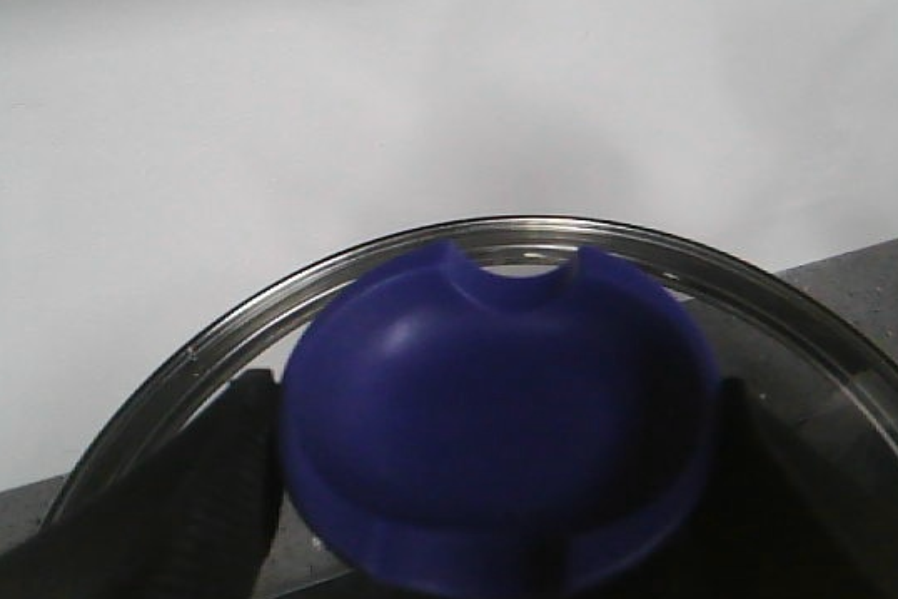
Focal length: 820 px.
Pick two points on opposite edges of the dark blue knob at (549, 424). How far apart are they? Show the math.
Physical size ≈ 5.5 cm
Edge pixels: (283, 413), (713, 432)
Size in pixels = sqrt((713 - 283)^2 + (432 - 413)^2) = 430 px
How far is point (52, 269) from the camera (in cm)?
34.8
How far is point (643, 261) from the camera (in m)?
0.203
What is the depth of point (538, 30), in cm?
36.9
